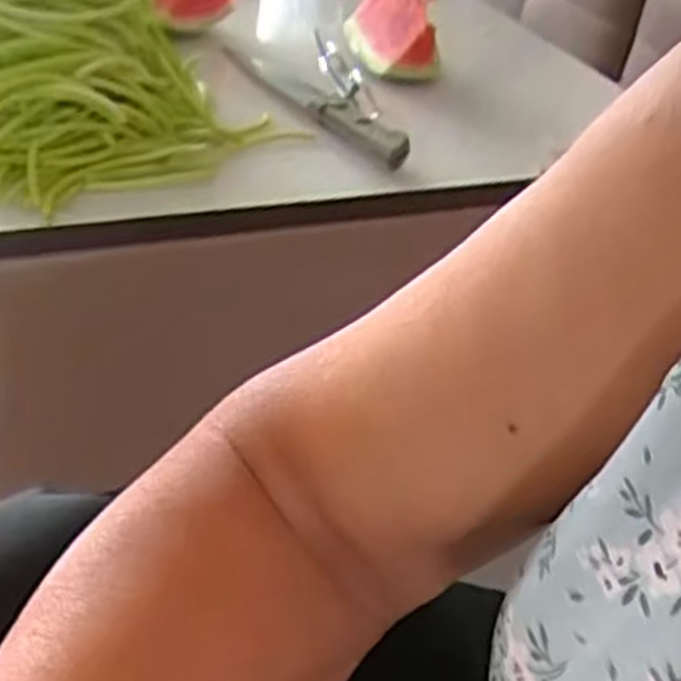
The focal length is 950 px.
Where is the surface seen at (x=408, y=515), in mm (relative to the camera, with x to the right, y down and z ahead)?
(21, 54, 291)

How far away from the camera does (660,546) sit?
0.713ft

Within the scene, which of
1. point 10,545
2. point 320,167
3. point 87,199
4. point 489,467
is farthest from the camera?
point 320,167

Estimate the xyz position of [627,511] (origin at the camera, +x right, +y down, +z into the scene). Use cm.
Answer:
(6.9, 4.1, 22.7)

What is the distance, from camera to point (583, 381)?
0.829 ft

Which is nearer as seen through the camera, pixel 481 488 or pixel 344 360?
pixel 481 488

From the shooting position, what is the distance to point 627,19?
2087mm

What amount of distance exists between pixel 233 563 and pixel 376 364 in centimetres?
7.5

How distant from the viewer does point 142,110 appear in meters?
0.694

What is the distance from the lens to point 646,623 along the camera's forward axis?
21.4 cm

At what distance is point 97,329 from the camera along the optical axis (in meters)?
0.714

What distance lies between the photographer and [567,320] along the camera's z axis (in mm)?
257

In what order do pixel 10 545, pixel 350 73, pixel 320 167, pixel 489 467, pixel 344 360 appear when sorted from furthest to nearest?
1. pixel 350 73
2. pixel 320 167
3. pixel 10 545
4. pixel 344 360
5. pixel 489 467

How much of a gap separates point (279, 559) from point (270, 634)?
0.075ft

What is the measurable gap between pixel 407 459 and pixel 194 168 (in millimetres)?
459

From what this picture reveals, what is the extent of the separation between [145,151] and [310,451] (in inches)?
17.15

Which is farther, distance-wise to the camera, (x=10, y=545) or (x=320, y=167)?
(x=320, y=167)

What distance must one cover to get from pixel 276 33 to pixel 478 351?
3.851 feet

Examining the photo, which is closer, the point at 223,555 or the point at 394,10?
the point at 223,555

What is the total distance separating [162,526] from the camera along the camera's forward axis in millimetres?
293

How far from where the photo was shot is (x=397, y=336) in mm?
295

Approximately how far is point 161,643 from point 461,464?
3.97 inches

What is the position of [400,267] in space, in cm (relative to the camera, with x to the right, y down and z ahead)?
(5.0, -6.1, 79.9)
